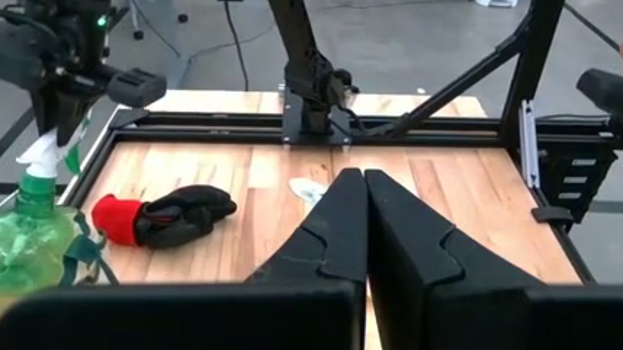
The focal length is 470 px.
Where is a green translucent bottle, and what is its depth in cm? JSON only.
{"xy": [22, 241], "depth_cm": 44.2}
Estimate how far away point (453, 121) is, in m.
0.932
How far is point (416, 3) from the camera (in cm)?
406.5
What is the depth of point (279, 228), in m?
0.701
